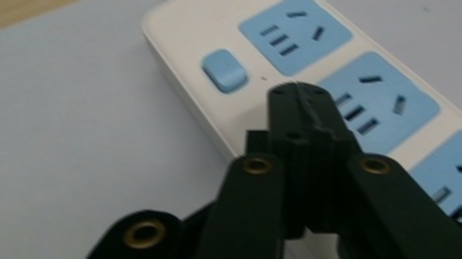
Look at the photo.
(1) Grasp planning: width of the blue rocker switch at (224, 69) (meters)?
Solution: 0.011 meters.
